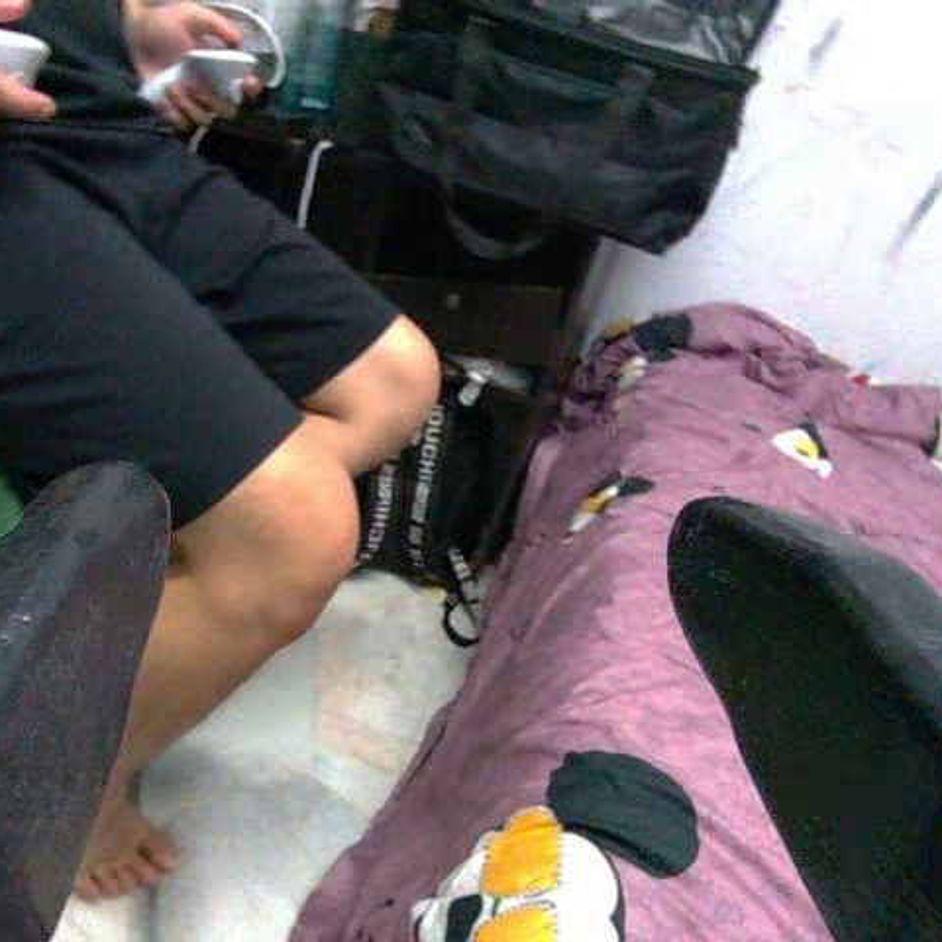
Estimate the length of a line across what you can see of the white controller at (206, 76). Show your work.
Real size ≈ 8.8 cm
Edge pixels: (154, 76), (250, 76)
Apparent size = 250 - 154 = 96 px
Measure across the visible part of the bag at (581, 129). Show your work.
Real size ≈ 41.5 cm
Edge pixels: (383, 129), (736, 129)
Apparent size = 736 - 383 = 353 px
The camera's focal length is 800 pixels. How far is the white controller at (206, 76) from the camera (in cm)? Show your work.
Depth = focal length × real size / apparent size = 800 × 8.8 / 96 = 73.3 cm
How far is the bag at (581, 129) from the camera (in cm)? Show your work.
Depth = focal length × real size / apparent size = 800 × 41.5 / 353 = 94.1 cm
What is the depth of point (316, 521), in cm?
56.5
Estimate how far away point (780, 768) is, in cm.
8.1
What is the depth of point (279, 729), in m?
1.02
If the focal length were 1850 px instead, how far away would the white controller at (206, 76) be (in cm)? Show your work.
Depth = focal length × real size / apparent size = 1850 × 8.8 / 96 = 169.6 cm
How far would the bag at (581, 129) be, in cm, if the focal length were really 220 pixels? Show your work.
Depth = focal length × real size / apparent size = 220 × 41.5 / 353 = 25.9 cm
